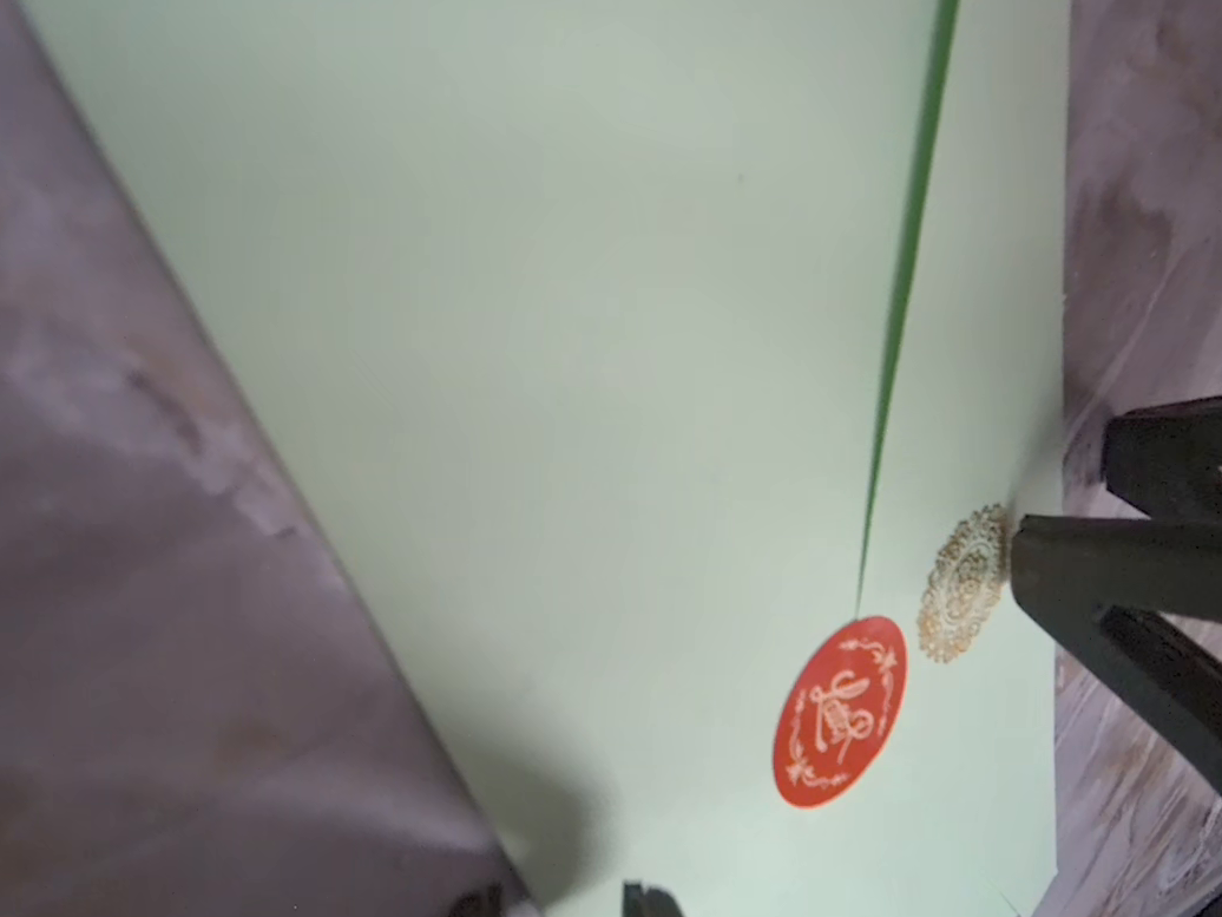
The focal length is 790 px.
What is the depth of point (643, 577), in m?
0.09
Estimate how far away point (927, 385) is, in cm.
11.1
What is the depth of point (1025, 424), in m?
0.13
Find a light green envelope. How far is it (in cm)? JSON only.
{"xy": [499, 91], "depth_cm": 6.7}
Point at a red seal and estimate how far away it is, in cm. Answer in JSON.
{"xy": [845, 701], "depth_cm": 12.4}
